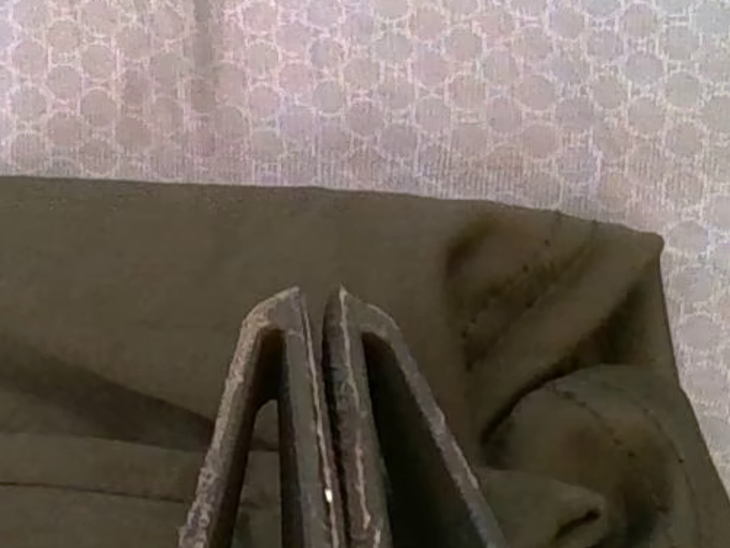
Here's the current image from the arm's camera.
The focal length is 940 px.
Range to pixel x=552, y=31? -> Around 18.1 centimeters.
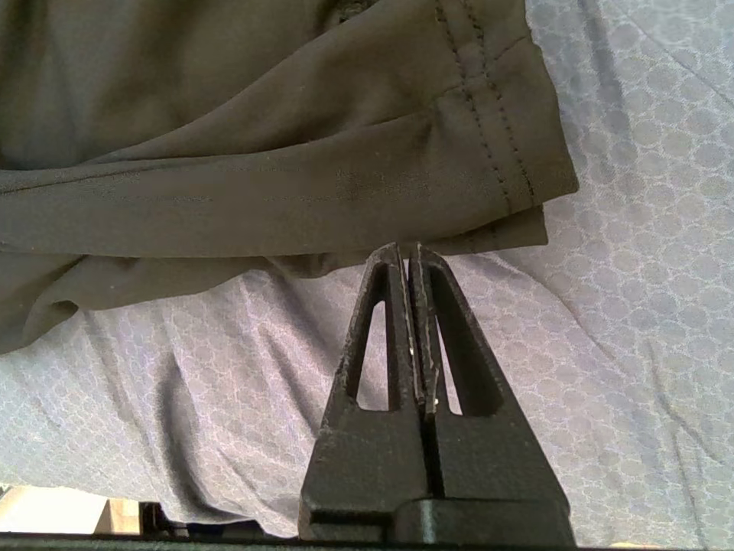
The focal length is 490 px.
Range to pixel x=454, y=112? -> Around 13.6 centimeters.
